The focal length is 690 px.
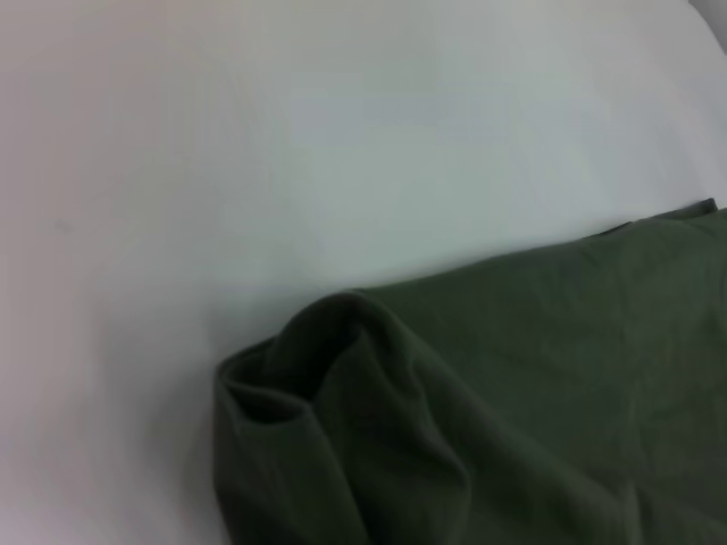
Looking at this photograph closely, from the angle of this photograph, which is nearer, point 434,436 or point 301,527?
point 301,527

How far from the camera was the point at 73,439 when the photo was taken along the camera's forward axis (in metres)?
0.179

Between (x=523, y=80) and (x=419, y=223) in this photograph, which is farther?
(x=523, y=80)

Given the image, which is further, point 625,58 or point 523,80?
point 625,58

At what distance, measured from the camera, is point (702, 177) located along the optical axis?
0.577m

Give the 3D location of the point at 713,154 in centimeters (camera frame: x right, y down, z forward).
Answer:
(32.0, -10.9, 62.5)

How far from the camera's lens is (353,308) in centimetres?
22.8

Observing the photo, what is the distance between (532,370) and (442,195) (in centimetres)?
9.1

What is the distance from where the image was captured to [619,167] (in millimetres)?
477

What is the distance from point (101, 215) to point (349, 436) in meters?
0.103

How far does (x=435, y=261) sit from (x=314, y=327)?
0.096 meters

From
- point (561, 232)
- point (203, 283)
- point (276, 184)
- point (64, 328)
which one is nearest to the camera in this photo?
point (64, 328)

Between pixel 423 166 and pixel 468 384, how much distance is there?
0.111 meters

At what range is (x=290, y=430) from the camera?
19.8 cm

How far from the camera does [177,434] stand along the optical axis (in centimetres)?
19.7

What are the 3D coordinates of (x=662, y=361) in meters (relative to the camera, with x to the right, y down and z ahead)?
(0.159, 0.044, 0.363)

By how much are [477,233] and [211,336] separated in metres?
0.161

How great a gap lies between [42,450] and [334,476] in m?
0.077

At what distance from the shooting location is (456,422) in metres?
0.242

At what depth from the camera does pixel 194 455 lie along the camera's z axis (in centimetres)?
19.8

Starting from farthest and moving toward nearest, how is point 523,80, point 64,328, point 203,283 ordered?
point 523,80, point 203,283, point 64,328

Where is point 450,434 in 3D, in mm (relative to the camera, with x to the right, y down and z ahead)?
(33, 55, 241)

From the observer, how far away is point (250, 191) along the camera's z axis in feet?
0.832
